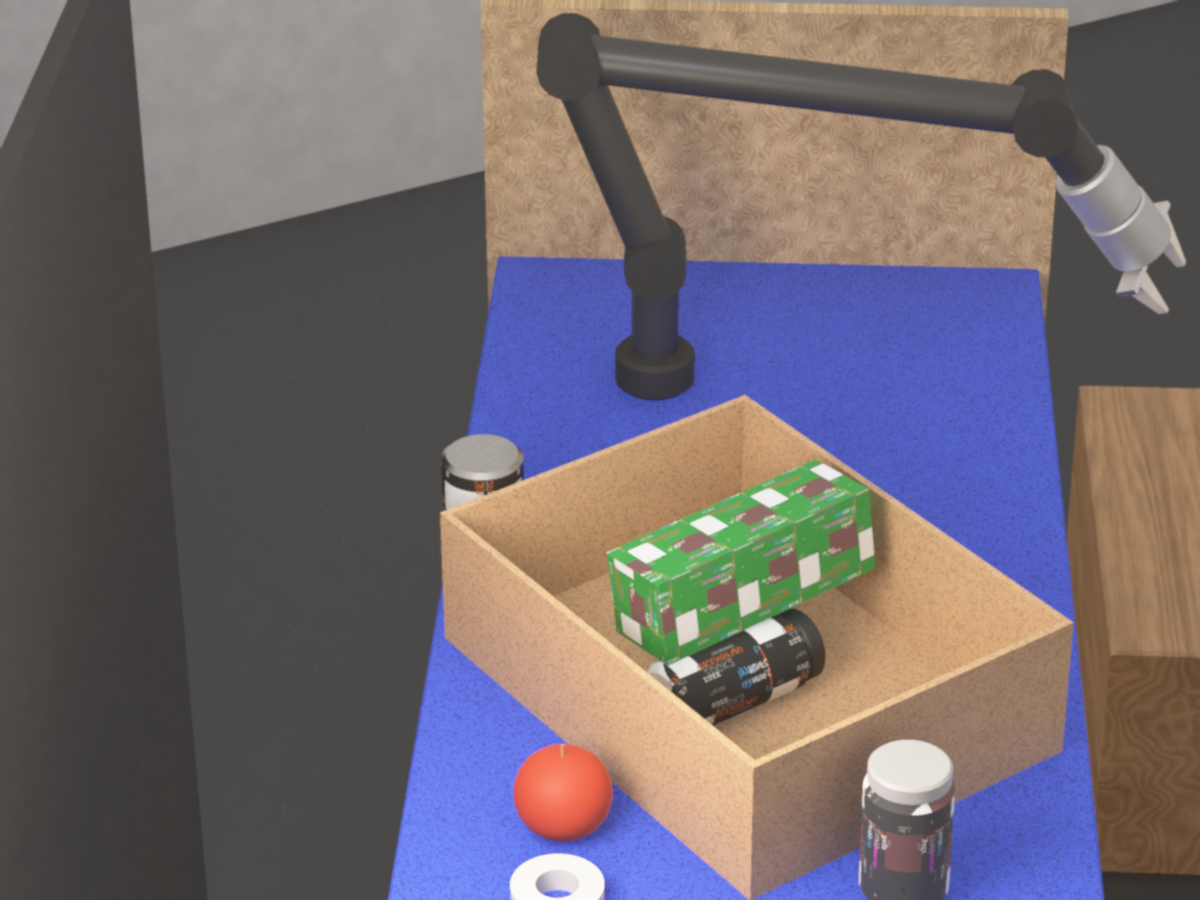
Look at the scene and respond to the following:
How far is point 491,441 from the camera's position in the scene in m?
2.738

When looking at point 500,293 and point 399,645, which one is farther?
point 399,645

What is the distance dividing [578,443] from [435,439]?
1.789 metres

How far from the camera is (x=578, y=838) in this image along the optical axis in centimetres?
248.3

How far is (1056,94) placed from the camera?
2.841m

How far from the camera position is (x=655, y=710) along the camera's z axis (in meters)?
2.468

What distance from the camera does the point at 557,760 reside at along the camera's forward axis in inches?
97.36

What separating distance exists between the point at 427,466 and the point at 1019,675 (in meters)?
2.240

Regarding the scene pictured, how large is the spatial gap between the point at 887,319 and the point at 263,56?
85.88 inches

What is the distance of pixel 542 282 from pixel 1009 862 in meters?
0.928

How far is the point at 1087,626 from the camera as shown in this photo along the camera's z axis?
4054 mm

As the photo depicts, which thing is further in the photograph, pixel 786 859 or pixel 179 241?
pixel 179 241

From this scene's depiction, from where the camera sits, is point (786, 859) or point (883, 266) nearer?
point (786, 859)

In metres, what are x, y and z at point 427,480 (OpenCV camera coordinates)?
(-0.236, 0.042, 4.651)

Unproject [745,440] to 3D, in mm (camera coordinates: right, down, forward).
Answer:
(120, -8, 2810)

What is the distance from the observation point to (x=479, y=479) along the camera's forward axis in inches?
106.17

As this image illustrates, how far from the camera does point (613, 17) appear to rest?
10.190 feet
